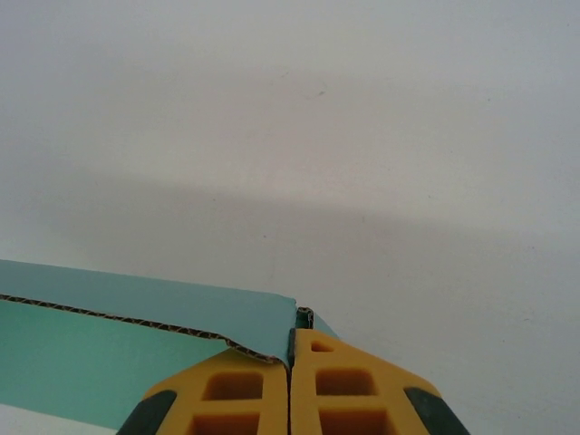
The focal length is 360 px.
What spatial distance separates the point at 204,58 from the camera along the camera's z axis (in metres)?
0.31

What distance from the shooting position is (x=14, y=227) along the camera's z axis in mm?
269

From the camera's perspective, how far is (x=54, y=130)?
0.31 metres

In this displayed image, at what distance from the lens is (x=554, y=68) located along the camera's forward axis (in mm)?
245

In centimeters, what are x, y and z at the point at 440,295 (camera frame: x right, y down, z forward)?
(8.2, 4.3, 19.3)

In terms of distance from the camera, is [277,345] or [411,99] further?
[411,99]

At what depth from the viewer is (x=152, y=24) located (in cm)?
35.1

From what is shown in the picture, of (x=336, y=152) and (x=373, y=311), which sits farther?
(x=336, y=152)

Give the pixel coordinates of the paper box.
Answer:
[118,318]

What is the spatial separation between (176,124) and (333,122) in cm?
12.7

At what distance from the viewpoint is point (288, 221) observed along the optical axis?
0.23 metres

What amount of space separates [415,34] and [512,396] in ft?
0.85

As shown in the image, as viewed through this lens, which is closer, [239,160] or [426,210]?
[426,210]

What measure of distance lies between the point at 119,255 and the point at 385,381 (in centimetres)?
22.1

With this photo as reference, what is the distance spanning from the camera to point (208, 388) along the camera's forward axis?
2.67 inches

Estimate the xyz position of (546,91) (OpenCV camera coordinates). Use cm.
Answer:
(17.3, -8.6, 23.8)

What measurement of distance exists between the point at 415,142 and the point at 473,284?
0.10m

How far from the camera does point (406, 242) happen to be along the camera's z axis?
0.688 ft
